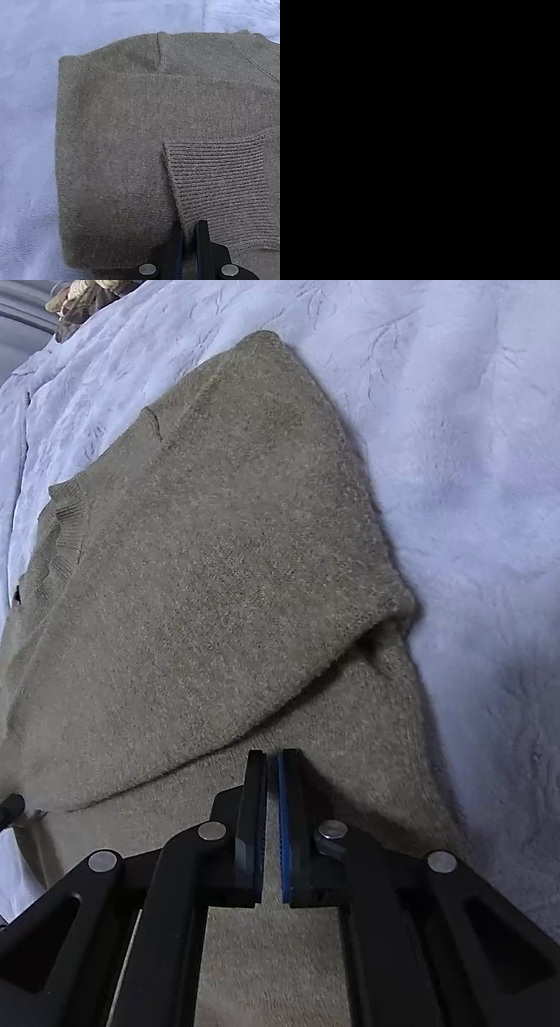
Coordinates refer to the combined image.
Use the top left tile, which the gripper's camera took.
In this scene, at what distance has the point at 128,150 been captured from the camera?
14.1 centimetres

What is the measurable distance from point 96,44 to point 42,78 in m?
0.06

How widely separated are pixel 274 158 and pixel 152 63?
0.416 feet

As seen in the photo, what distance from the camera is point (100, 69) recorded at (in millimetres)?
169

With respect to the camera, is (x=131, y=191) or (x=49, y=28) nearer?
(x=131, y=191)

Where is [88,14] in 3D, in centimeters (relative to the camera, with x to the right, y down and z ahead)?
(-6.1, -13.2, 19.6)

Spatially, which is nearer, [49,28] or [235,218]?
[235,218]

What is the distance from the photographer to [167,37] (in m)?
0.18

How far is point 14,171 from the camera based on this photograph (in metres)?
0.14

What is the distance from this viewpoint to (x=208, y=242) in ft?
0.29

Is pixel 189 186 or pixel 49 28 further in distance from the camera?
pixel 49 28

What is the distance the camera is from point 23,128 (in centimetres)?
14.9

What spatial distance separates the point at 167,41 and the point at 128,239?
0.16 m

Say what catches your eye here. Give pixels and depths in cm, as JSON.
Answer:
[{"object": "pale lilac plush blanket", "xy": [49, 37], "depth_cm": 18.2}]

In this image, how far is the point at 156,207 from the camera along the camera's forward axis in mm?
125

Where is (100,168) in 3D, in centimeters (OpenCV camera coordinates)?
(-2.5, 1.7, 13.3)

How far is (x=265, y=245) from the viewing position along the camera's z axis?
11.9cm

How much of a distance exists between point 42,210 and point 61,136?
49mm
